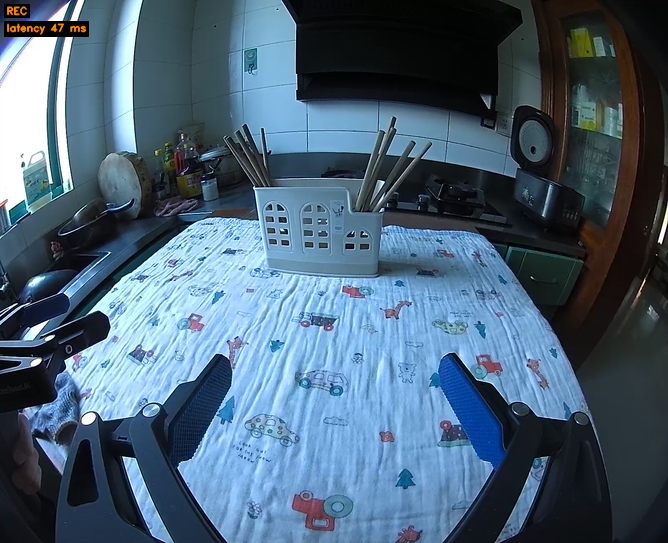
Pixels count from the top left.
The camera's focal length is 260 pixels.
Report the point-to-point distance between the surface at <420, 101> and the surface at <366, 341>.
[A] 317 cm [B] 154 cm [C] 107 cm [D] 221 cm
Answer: C
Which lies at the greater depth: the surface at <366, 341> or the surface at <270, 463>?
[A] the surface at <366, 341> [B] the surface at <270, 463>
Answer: A
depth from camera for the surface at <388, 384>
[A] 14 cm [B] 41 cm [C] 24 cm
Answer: C
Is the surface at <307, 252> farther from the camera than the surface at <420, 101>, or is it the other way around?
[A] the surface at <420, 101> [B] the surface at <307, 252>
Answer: A
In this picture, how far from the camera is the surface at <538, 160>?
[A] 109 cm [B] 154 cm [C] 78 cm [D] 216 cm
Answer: C
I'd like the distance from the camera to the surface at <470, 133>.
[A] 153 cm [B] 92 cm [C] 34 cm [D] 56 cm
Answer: B
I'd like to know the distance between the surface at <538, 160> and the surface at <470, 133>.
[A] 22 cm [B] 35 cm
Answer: B
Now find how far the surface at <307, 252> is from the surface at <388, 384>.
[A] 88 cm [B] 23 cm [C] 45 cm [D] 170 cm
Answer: B
